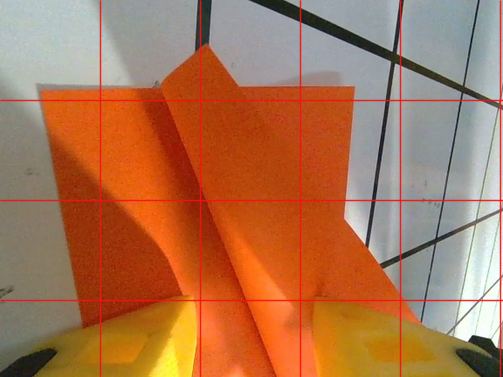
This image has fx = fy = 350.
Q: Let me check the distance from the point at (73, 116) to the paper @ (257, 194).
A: 4.3 cm.
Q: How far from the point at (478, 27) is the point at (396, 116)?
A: 11.8 cm.
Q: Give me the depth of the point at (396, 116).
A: 16.0 cm.
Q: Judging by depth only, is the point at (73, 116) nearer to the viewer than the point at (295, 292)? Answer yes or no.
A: Yes.
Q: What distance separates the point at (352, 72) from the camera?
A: 12.9 cm.
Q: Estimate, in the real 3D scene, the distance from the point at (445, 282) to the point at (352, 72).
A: 21.7 cm.
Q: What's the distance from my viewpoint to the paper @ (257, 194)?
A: 8.5 cm.
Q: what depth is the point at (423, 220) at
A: 21.1 cm.
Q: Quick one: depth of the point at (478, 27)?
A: 21.8 cm.
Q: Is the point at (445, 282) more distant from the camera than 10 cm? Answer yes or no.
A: Yes.
